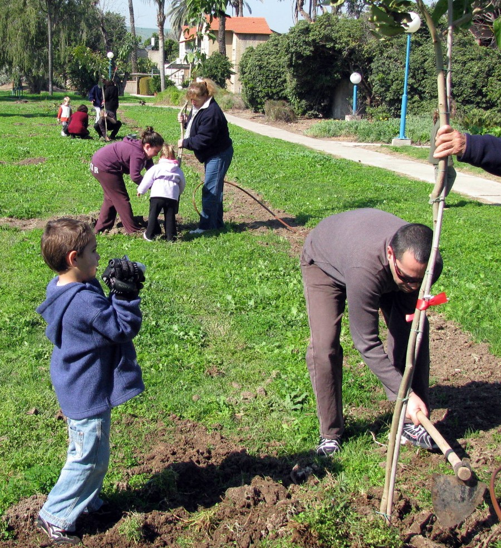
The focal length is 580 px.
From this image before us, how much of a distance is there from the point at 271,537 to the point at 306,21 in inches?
1010

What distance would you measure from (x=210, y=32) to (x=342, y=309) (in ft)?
16.5

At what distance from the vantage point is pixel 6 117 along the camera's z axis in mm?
24812

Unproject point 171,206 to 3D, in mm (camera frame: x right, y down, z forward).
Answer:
(-1032, -882, 7602)

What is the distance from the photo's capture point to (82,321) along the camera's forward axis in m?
2.58

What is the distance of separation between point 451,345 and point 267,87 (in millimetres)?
27085

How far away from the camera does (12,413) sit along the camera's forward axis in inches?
155

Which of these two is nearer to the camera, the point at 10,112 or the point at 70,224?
the point at 70,224

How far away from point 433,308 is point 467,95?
1573cm

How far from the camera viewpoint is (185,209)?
9.65m

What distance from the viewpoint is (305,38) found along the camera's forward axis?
24.9 metres

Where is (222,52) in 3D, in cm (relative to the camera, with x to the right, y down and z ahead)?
(-188, -1480, 3888)

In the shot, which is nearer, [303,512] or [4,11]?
[303,512]

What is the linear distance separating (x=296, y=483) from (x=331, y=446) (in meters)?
0.40

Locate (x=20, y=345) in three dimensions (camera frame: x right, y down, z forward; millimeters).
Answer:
(-1938, 606, 4898)

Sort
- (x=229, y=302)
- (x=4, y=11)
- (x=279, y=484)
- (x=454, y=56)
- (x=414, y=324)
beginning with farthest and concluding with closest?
1. (x=4, y=11)
2. (x=454, y=56)
3. (x=229, y=302)
4. (x=279, y=484)
5. (x=414, y=324)

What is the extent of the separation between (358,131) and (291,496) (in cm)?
1895

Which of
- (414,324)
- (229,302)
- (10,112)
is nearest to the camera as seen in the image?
(414,324)

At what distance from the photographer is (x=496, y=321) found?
5.44 metres

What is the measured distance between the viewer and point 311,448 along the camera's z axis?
374 centimetres

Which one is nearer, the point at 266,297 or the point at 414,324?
the point at 414,324

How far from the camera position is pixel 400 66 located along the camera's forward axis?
22.1 m

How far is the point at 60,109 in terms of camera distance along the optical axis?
67.5ft
